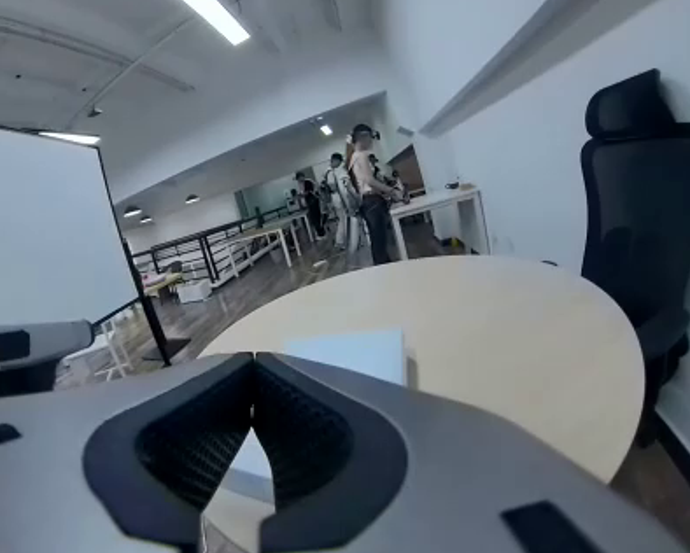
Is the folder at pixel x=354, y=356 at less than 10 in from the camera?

no

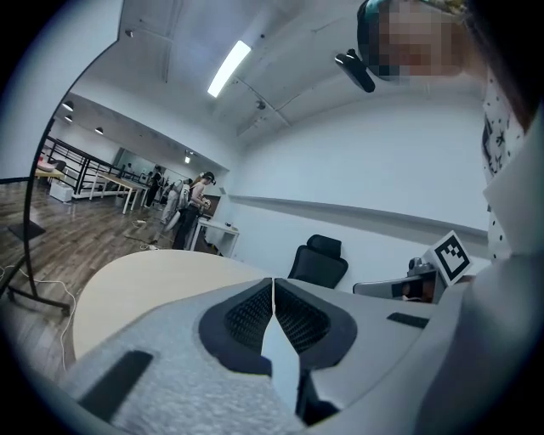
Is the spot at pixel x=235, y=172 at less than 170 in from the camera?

yes

